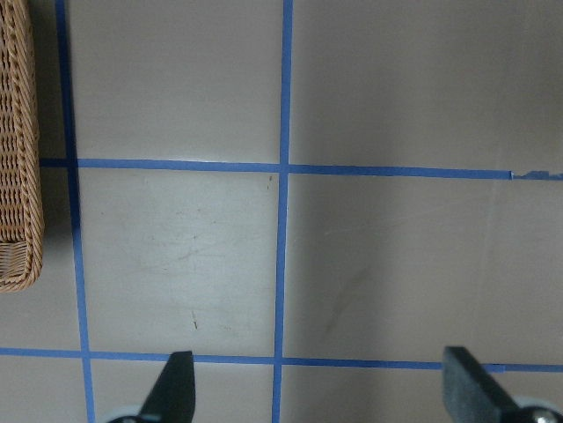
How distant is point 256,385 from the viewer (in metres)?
0.513

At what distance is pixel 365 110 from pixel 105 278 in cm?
36.0

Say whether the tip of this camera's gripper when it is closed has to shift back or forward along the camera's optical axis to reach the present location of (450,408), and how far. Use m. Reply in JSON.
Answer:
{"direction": "back", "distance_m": 0.021}

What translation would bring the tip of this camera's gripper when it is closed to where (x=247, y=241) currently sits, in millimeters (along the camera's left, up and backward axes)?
(56, 22, -313)

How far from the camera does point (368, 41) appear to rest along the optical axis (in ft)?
1.398

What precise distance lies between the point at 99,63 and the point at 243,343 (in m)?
0.358

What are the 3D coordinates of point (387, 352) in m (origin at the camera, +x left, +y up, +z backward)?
(-0.126, -0.174, -0.500)

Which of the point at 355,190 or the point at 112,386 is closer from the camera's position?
the point at 355,190

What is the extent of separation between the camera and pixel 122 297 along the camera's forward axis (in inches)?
19.32

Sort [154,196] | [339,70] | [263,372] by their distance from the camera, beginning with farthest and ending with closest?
[263,372] → [154,196] → [339,70]

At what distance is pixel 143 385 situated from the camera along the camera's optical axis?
51.5 cm

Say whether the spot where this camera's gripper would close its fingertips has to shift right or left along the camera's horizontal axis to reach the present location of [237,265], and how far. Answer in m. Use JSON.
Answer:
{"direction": "left", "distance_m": 0.069}

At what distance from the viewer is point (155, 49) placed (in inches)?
16.98

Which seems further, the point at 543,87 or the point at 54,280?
the point at 54,280

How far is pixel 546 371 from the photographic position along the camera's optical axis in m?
0.503

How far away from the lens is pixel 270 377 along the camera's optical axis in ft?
1.674

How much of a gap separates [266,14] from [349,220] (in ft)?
0.783

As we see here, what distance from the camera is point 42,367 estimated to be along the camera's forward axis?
0.512 m

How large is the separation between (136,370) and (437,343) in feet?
1.231

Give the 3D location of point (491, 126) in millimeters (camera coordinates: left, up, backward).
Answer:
(-224, 92, -442)

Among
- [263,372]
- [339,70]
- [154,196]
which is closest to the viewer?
[339,70]

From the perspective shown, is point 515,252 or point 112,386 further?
point 112,386

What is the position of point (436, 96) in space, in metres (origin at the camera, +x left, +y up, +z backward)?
(-0.162, 0.122, -0.437)

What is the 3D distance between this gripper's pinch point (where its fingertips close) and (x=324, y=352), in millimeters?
362

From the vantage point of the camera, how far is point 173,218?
47.0 centimetres

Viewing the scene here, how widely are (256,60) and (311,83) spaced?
6.4cm

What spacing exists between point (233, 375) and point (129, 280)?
174mm
